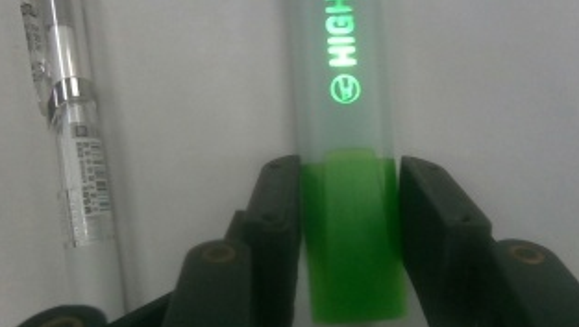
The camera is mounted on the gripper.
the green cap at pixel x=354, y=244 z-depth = 3.2 in
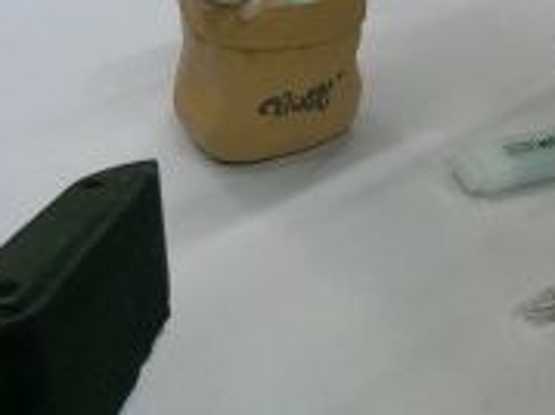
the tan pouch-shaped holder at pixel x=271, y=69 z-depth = 10.4 in
